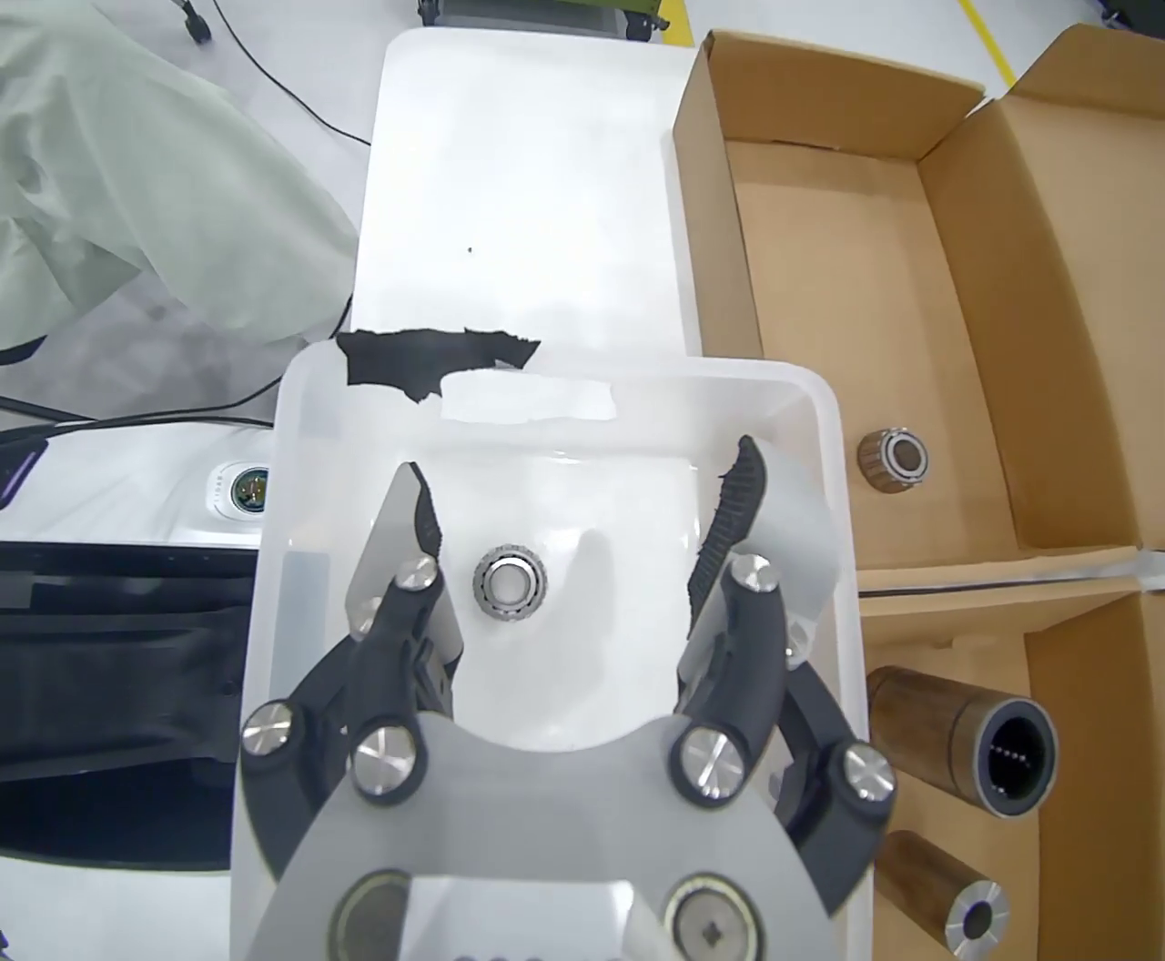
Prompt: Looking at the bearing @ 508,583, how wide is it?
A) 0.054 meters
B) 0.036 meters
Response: B)

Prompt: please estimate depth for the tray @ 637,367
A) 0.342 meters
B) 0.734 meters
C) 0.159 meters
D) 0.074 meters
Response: C)

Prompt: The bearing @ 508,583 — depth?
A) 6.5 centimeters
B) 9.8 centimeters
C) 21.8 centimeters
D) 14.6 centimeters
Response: C)

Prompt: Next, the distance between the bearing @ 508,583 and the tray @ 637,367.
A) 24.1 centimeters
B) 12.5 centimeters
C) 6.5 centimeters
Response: B)

